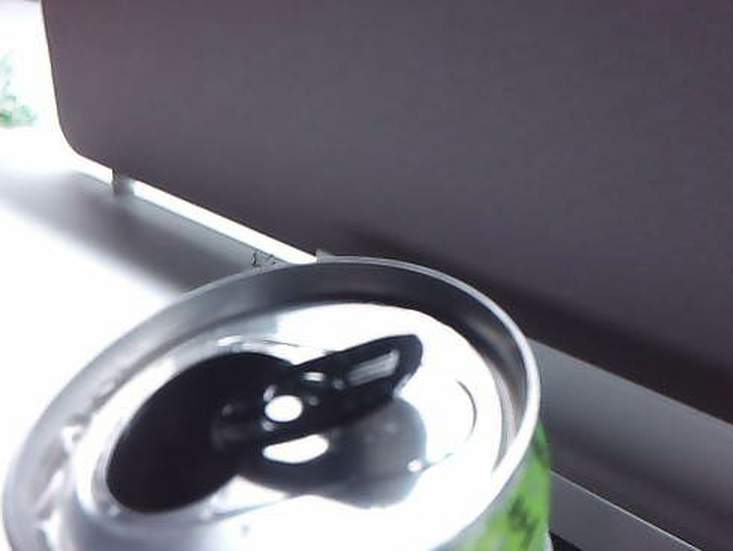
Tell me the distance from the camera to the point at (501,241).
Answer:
Its depth is about 44.4 cm.
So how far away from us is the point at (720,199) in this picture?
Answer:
The camera is 34.6 cm from the point at (720,199).
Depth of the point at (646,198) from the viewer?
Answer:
Somewhere near 37.1 cm.
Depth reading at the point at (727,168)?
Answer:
Around 33.9 cm.
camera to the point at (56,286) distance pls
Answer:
Roughly 55.7 cm.
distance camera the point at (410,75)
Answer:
The point at (410,75) sits about 45.2 cm away.
